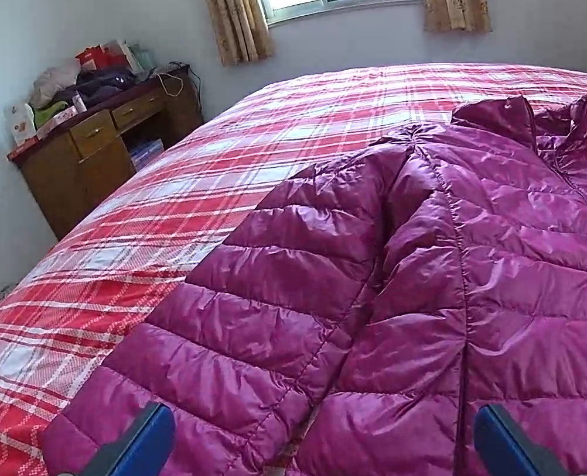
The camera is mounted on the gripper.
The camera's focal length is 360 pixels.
Query: What's the range from the camera to the spot at pixel [101, 131]? [cm]
Result: 156.3
Query: Which one's nearer, the spot at pixel [234, 53] or the spot at pixel [526, 392]?
Result: spot at pixel [526, 392]
Query: How far off is the spot at pixel [394, 37] from whoever took this picture? [cm]
Result: 180.7
Query: camera to the spot at pixel [186, 286] distance pls
[cm]
Result: 26.3
Query: Please report the distance between the lens and the spot at pixel [315, 326]. [cm]
Result: 20.9
